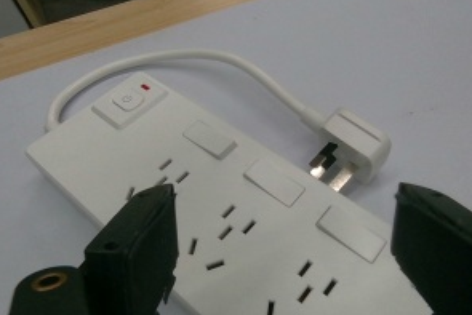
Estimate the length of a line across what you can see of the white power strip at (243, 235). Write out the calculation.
Actual size ~ 8.4 cm
Edges: (182, 304), (300, 172)
Size in the image = sqrt((300 - 182)**2 + (304 - 172)**2) = 177 px
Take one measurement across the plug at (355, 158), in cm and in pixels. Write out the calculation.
Actual size ~ 3.3 cm
Edges: (324, 138), (376, 172)
Size in the image = sqrt((376 - 324)**2 + (172 - 138)**2) = 62 px
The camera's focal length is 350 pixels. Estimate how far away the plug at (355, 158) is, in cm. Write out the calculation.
Distance from the camera = focal length * actual size / size in the image = 350 * 3.3 / 62 = 18.6 cm
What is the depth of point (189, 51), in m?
0.25
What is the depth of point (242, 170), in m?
0.18
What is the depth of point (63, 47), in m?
0.31
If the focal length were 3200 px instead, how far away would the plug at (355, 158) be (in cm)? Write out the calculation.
Distance from the camera = focal length * actual size / size in the image = 3200 * 3.3 / 62 = 170.3 cm
